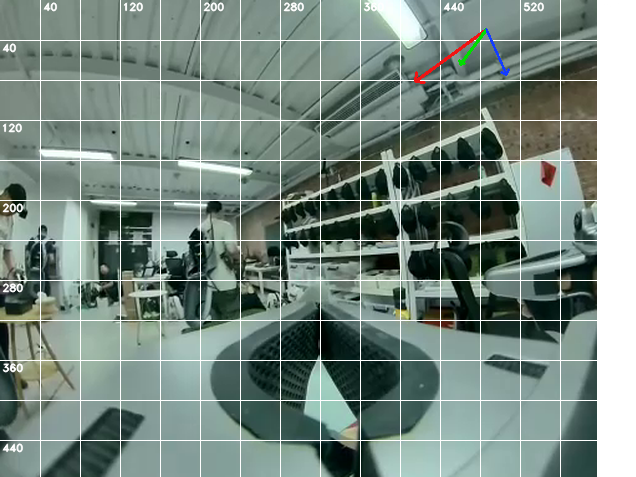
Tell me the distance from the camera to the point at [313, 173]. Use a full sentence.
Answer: The camera's distance to the point at [313, 173] comes out to 3.91 m.
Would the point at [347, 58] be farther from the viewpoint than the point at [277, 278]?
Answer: No
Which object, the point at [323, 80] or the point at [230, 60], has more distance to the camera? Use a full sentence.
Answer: In this photo, of the point at [323, 80] and the point at [230, 60], the more distant one is the point at [323, 80].
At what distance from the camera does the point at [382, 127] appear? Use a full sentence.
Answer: The z-distance from the camera to the point at [382, 127] is 2.30 m.
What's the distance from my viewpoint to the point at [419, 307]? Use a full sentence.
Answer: The depth of the point at [419, 307] is 2.02 m.
